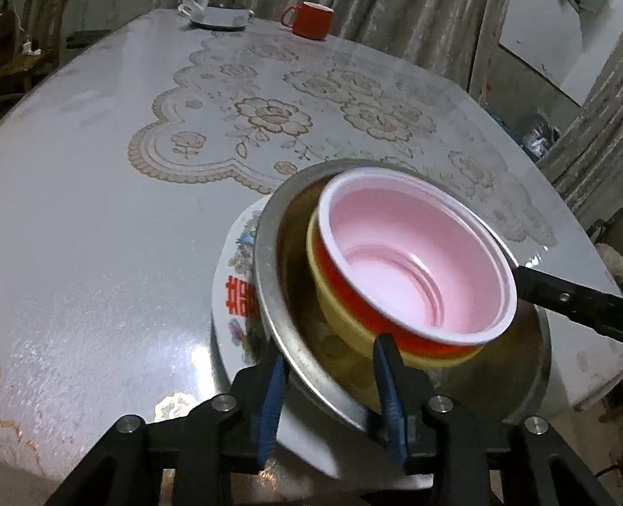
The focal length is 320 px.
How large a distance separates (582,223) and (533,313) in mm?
2576

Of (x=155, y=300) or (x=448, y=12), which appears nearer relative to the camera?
(x=155, y=300)

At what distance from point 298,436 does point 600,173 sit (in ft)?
8.876

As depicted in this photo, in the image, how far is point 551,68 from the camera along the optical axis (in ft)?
6.149

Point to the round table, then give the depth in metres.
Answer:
(85, 225), 0.187 metres

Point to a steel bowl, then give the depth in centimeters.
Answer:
[275, 277], 12.5 centimeters

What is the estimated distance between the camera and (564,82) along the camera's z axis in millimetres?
1954

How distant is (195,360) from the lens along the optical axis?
0.161 metres

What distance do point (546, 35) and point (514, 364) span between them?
9.709ft

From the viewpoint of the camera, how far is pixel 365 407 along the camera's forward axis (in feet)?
0.329

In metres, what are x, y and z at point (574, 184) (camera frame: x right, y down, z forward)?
(2.028, -0.543, 1.866)

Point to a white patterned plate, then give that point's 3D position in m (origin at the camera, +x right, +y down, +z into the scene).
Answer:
(235, 294), at (-0.036, 0.019, 0.150)

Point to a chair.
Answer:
[32, 41]

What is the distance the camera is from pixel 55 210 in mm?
185

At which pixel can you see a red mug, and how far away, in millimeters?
(308, 19), 630 millimeters

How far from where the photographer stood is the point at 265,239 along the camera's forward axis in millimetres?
136

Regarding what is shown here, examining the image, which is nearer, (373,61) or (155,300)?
(155,300)

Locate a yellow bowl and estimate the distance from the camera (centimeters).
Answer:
[332, 314], 13.2 centimeters

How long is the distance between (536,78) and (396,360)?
9.927ft

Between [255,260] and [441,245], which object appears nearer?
[255,260]

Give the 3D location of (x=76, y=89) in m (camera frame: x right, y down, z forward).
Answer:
(-0.297, -0.202, 0.286)

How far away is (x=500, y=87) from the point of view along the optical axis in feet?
6.692

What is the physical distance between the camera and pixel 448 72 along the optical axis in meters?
1.591
